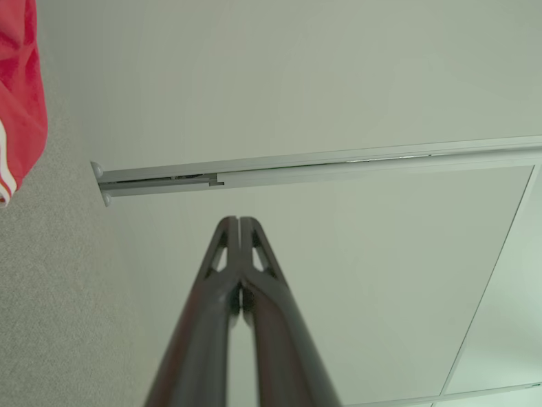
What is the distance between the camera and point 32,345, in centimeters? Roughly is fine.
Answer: Approx. 22cm.
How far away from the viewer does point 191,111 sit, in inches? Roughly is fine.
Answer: Approx. 26in.
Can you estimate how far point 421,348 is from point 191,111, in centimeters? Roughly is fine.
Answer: Approx. 106cm.
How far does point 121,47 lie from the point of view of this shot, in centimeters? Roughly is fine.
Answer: Approx. 58cm.
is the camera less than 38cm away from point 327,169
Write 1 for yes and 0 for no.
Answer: 0
